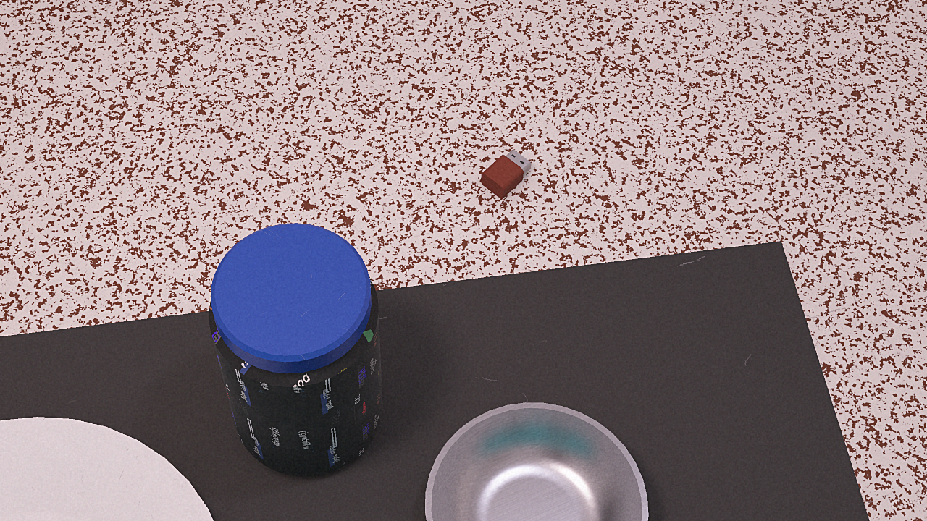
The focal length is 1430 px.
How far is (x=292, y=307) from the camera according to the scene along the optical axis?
61.2 centimetres

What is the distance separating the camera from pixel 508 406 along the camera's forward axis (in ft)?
2.308

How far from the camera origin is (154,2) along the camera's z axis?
0.862m

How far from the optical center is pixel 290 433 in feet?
2.161

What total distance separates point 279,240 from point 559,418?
17.2 centimetres

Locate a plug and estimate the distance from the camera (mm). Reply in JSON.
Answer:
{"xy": [505, 174], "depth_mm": 791}

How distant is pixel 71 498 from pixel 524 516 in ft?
0.721

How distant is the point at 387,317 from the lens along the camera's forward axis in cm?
75.6

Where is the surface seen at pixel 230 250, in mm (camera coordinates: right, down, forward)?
(-102, -4, 627)

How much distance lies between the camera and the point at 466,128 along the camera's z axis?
82.1 cm

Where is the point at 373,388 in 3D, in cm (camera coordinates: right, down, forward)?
(-4.2, 6.0, 66.9)

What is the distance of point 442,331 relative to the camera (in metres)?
0.753

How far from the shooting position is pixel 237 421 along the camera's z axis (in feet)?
2.250

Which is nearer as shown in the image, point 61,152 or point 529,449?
point 529,449

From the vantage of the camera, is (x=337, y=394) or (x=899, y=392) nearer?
(x=337, y=394)

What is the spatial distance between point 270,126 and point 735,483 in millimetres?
326

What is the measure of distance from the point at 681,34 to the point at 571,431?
28.1cm

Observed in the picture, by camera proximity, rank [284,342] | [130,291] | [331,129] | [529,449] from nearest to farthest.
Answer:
[284,342] < [529,449] < [130,291] < [331,129]
